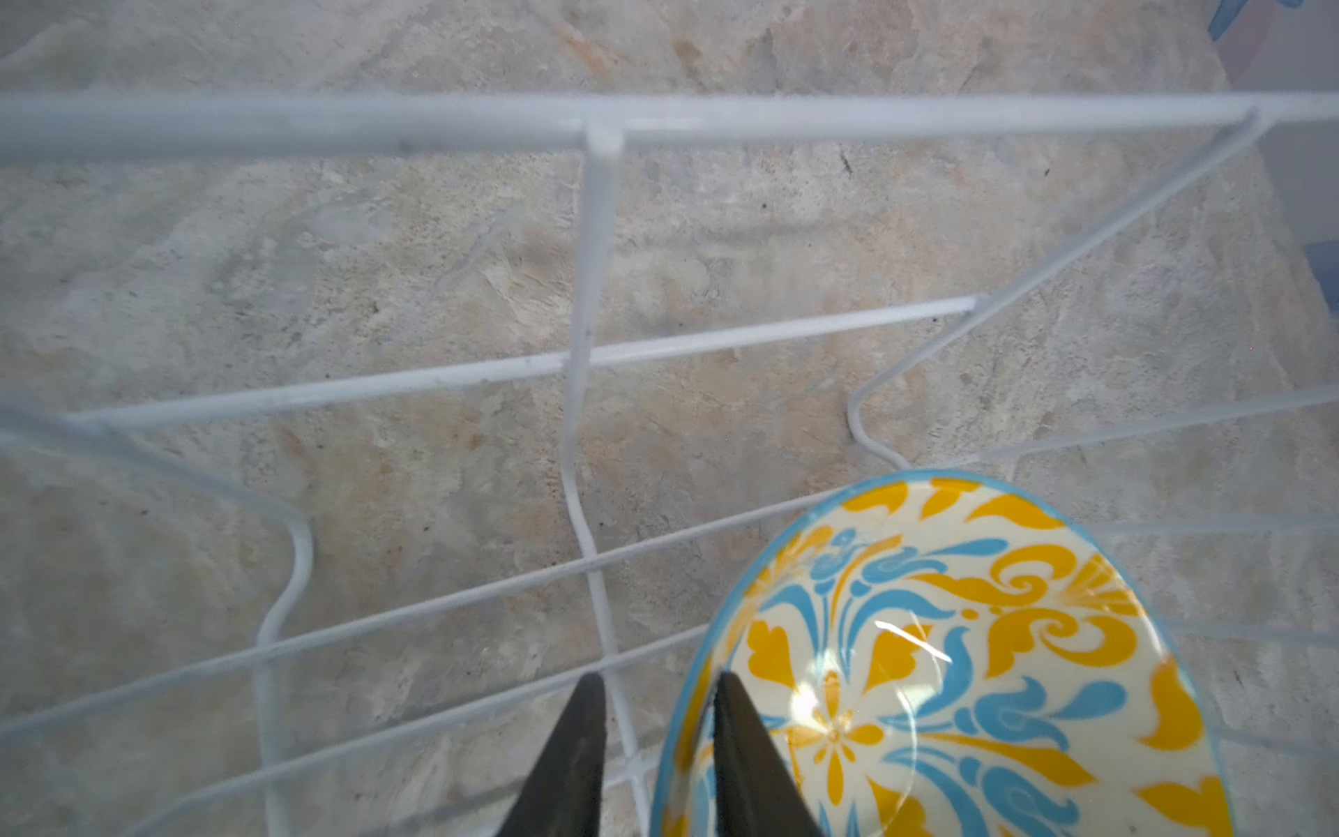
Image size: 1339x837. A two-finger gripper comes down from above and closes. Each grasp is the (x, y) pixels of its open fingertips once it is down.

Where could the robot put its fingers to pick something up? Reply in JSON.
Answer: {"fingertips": [[478, 512], [690, 591]]}

